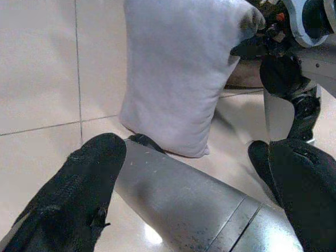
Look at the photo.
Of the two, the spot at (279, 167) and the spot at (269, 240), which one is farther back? the spot at (269, 240)
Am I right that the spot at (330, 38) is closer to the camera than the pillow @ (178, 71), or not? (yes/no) yes
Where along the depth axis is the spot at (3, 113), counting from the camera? 0.669 metres
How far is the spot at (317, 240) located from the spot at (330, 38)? 0.321 metres
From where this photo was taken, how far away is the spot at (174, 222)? 0.169 metres
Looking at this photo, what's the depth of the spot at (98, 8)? 0.830 metres
